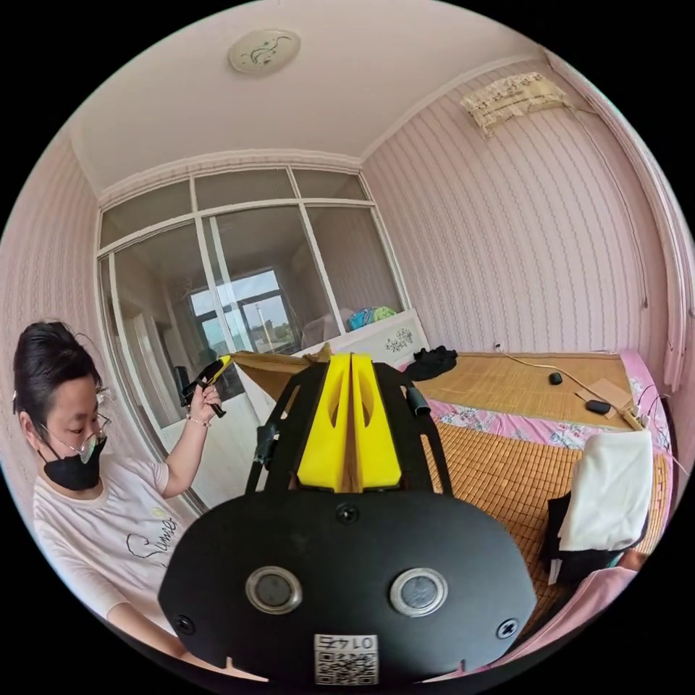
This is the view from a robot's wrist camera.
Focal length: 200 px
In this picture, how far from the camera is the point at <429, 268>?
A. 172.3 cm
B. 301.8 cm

A.

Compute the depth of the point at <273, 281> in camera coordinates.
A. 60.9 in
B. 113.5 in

A.

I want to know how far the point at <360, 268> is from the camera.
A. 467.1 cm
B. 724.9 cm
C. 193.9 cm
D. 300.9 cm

C.

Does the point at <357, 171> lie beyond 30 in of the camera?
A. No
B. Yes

B.

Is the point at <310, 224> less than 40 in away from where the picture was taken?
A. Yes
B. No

B.

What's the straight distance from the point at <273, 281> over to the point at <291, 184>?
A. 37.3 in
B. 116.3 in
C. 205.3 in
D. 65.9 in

A.

